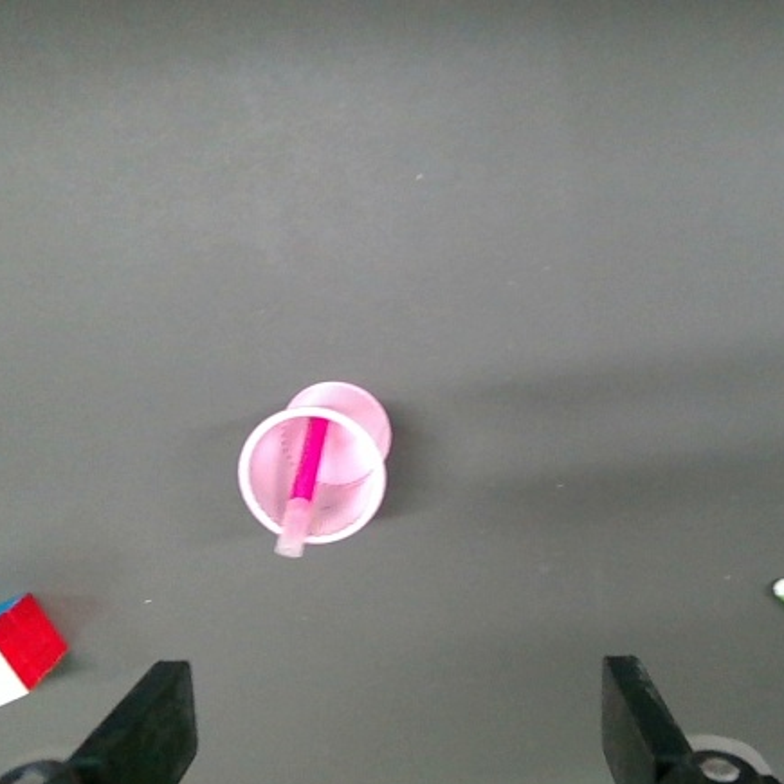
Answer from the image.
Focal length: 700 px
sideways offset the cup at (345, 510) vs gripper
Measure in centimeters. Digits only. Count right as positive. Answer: -5.8
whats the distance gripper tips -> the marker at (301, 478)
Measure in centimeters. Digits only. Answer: 30.4
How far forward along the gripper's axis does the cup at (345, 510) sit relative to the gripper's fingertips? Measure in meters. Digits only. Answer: 0.311
